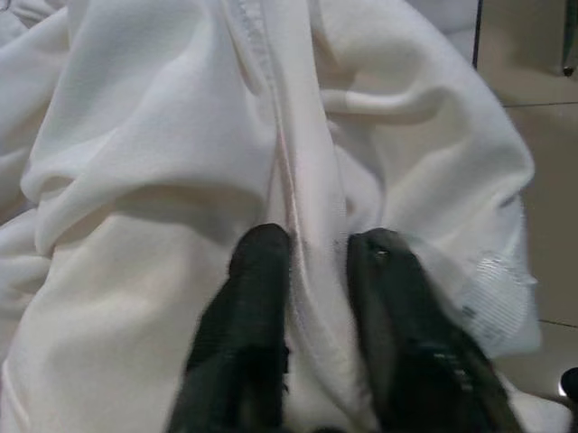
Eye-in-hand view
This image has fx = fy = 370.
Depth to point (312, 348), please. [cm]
approximately 8.2 centimetres
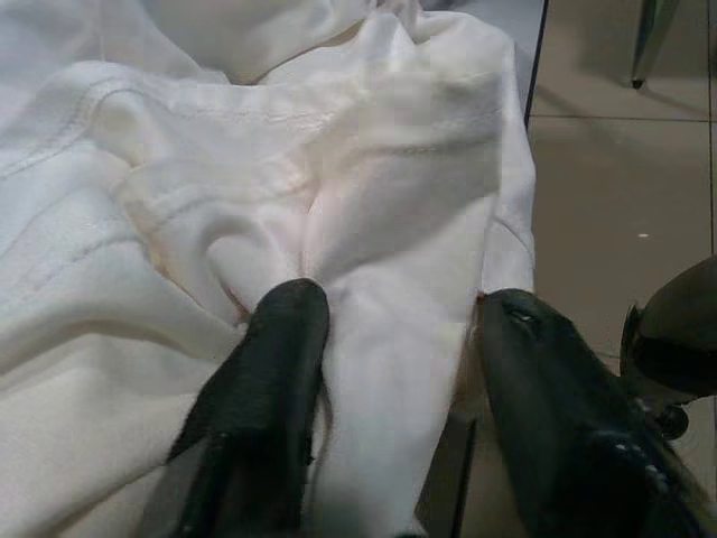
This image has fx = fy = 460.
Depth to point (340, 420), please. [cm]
approximately 7.8 centimetres
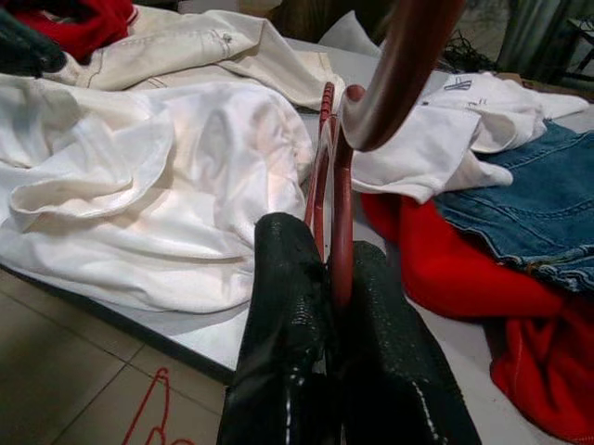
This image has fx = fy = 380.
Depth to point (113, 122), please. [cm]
approximately 26.4 centimetres
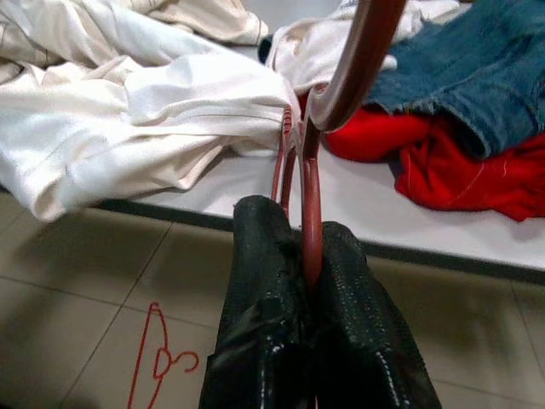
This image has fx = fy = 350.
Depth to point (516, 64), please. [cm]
approximately 24.0 centimetres
